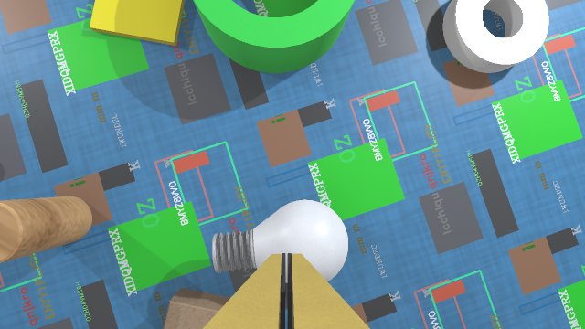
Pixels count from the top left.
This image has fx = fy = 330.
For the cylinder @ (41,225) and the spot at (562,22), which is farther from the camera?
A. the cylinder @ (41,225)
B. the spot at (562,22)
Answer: B.
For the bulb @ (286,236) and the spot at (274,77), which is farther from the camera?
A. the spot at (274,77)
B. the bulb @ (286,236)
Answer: A.
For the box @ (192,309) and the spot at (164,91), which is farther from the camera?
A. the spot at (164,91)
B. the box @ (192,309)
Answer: A.
